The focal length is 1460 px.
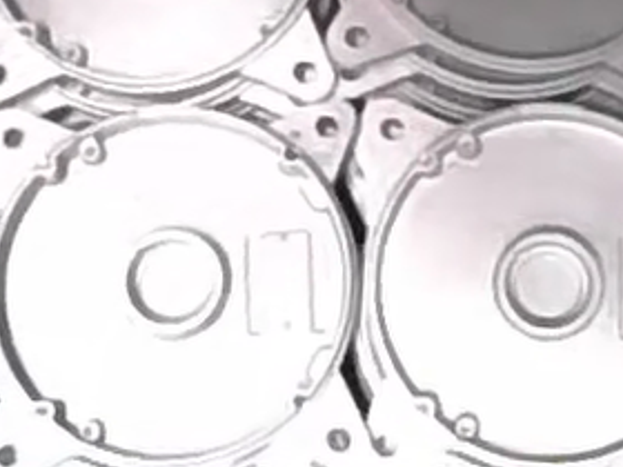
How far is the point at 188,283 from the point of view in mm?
579

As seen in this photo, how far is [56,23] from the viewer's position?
616mm

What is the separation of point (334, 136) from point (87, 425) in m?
0.151

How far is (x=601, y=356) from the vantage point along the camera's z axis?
1.886 feet

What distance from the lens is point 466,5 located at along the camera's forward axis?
0.584 m

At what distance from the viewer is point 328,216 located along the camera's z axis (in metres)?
0.588

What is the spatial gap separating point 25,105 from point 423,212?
17.1 centimetres

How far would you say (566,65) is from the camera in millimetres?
574

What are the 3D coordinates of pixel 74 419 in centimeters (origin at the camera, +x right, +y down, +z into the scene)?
(-9.1, 7.1, 57.3)

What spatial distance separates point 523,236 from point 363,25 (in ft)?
0.347

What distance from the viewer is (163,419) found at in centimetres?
57.4

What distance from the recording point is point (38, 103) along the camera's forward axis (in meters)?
0.615

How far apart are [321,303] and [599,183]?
0.122 metres

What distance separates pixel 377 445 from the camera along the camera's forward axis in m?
0.573

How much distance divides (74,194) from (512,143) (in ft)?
0.585

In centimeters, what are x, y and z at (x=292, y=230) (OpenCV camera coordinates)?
(-0.7, -0.1, 58.8)

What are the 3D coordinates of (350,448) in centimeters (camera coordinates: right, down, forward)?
(1.5, 8.3, 57.4)

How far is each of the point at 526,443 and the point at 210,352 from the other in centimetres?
12.9
